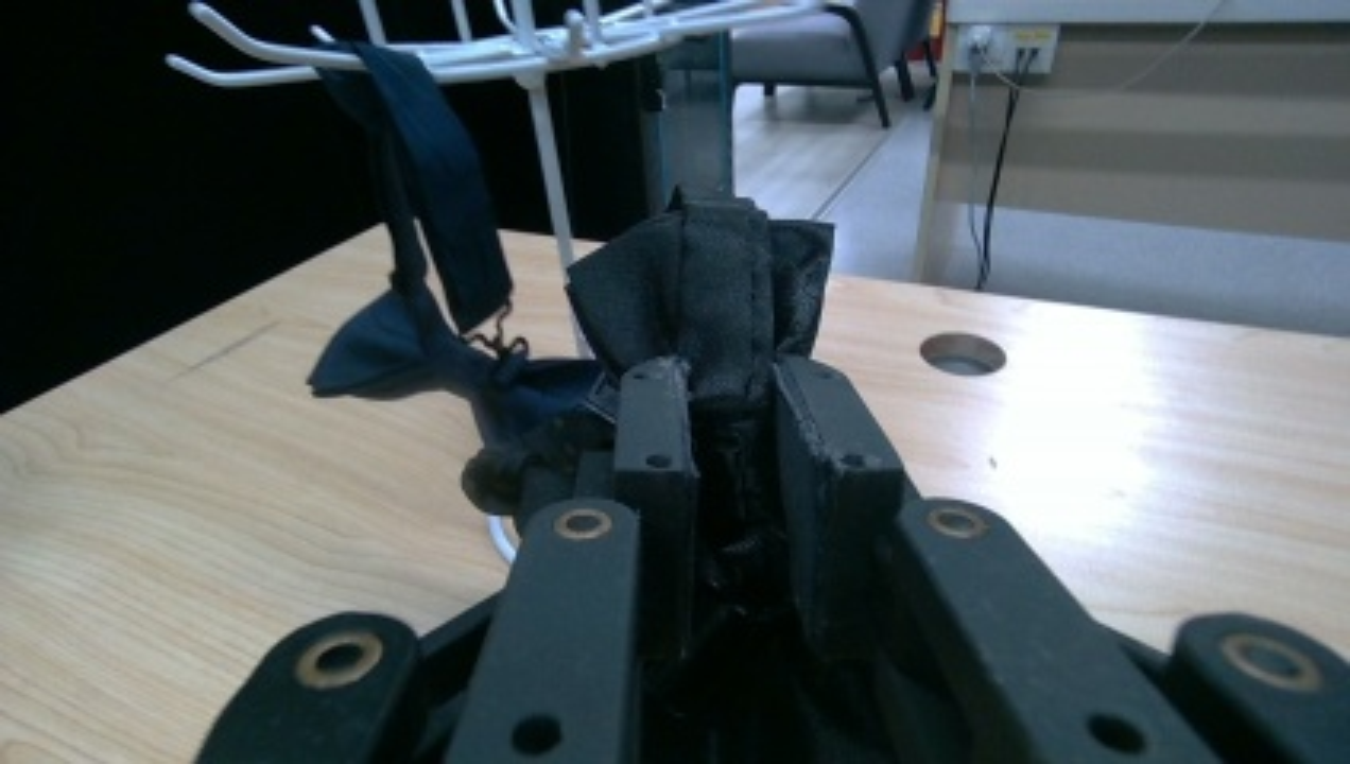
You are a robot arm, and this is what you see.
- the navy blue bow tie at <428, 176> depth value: 186mm
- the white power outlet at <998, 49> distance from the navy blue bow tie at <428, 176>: 1362mm
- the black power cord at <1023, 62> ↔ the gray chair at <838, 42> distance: 1841mm
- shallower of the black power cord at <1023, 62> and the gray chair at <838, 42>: the black power cord
